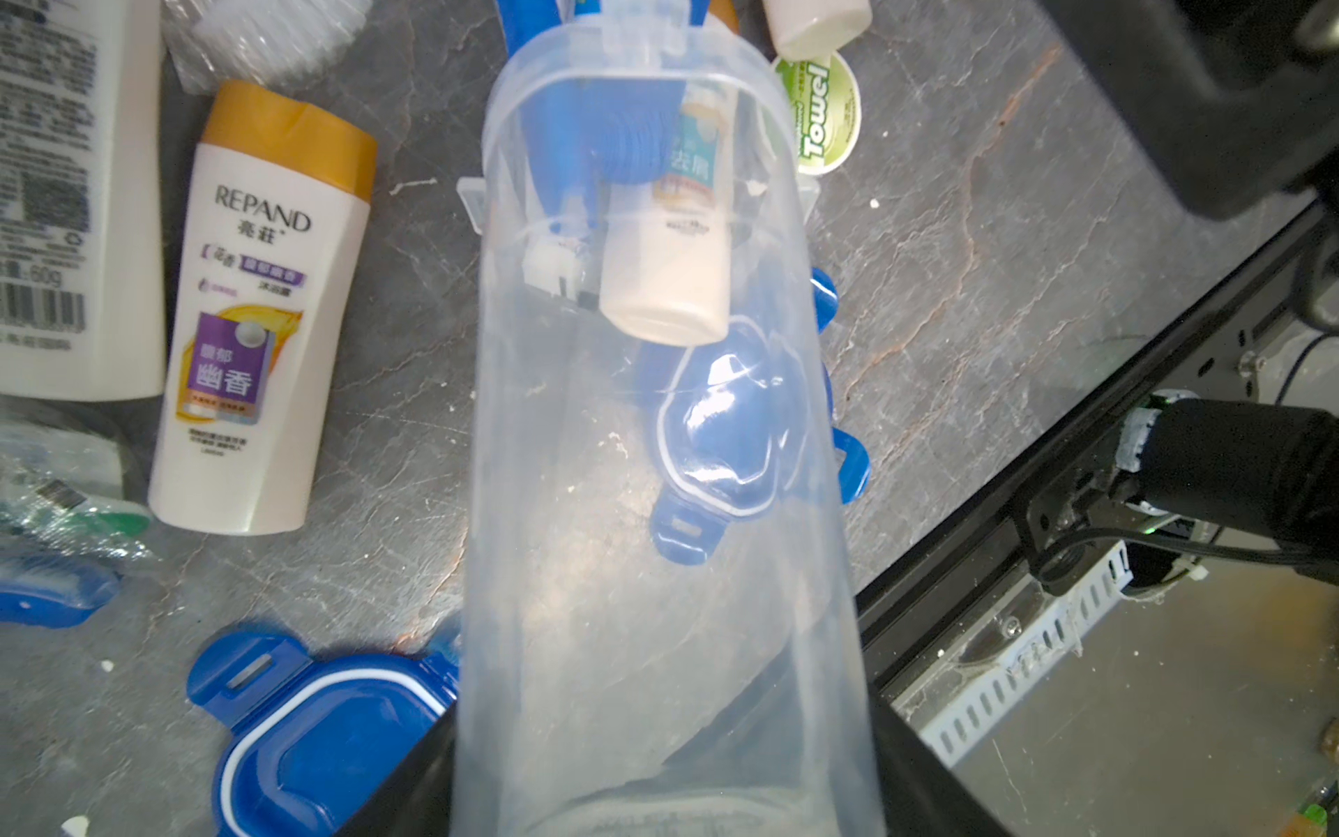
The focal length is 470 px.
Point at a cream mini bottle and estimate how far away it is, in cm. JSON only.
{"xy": [286, 164], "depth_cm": 12.8}
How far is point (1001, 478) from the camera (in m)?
0.266
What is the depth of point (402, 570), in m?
0.176
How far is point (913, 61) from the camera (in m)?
0.209
